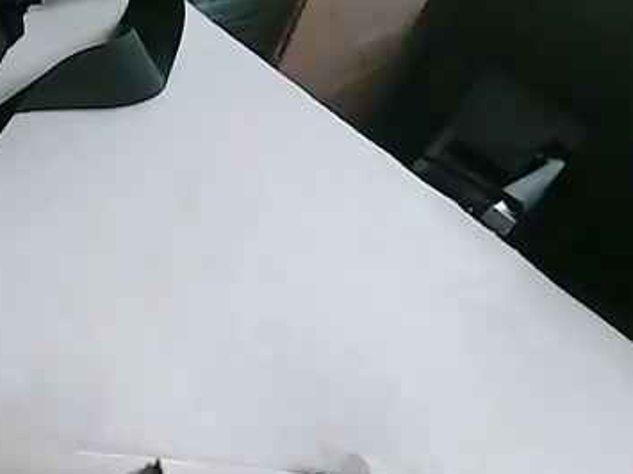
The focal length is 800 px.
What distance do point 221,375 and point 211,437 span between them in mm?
31

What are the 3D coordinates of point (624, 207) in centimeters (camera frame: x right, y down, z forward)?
(21.9, -1.9, 61.0)

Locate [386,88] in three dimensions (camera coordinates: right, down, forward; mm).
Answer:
(116, -251, 1423)

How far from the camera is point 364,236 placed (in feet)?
1.401

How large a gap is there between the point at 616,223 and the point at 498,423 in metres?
0.300

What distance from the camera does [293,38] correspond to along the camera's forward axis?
1083mm

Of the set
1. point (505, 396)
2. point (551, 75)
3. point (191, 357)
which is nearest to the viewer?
point (191, 357)

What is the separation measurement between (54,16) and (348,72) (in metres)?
0.857

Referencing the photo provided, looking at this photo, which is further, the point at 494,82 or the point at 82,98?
the point at 494,82

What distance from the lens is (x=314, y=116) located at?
49.3 centimetres

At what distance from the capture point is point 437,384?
1.209 ft

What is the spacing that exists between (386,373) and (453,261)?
11.0 centimetres

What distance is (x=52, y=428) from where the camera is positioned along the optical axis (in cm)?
26.3

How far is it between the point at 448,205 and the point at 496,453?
0.174m

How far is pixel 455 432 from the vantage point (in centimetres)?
35.1

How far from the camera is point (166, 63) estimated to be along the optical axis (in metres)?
0.449

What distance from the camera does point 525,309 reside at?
44.5cm

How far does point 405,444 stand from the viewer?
0.332m

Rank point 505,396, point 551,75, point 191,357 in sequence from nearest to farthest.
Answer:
point 191,357, point 505,396, point 551,75

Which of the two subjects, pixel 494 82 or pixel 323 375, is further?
pixel 494 82

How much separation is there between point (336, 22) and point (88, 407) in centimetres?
92.0

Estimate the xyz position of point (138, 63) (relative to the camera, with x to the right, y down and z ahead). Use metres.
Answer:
(-0.090, -0.088, 0.410)

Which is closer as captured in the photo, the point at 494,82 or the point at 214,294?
the point at 214,294
